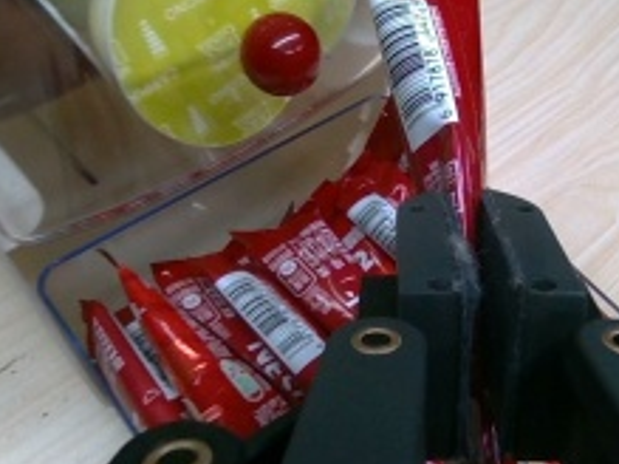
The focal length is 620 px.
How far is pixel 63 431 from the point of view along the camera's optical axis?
228mm

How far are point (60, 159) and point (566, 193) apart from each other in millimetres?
228

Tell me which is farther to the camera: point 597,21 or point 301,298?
point 597,21

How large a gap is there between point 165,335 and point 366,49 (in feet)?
0.310

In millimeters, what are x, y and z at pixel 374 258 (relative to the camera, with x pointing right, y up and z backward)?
(21, -8, -193)

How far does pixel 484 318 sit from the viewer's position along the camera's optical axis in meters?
0.088

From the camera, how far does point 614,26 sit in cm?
37.1

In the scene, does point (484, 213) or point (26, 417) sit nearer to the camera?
point (484, 213)

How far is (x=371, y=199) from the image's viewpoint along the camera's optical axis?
0.637 ft

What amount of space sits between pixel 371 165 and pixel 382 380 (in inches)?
5.95

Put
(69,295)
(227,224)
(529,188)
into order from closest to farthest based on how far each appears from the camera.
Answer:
(69,295), (227,224), (529,188)

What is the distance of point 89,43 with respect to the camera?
13.1 cm

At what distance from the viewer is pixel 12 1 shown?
117 millimetres

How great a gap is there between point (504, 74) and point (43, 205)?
10.72 inches

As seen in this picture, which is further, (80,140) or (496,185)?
(496,185)

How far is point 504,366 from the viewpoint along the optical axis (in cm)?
7.7

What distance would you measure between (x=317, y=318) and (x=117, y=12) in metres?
0.094

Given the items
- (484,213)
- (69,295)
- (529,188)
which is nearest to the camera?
(484,213)

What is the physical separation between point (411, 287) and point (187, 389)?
0.093m

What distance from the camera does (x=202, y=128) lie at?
15.2 cm

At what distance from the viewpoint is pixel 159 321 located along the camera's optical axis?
6.36 inches

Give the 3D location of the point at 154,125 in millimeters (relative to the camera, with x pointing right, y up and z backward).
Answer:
(-34, 24, -144)

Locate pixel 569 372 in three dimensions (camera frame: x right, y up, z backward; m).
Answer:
(0.030, -0.016, -0.069)
